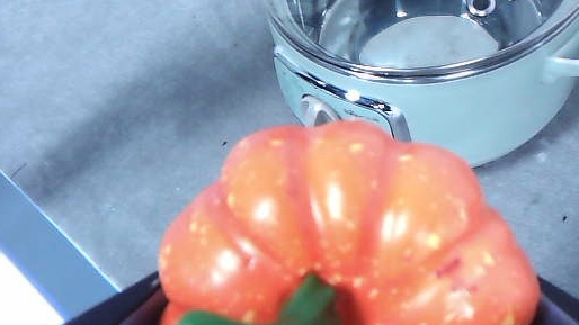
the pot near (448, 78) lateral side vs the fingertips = right
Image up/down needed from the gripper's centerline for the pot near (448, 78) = up
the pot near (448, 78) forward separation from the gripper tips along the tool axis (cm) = 19.6
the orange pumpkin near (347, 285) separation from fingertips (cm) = 4.6
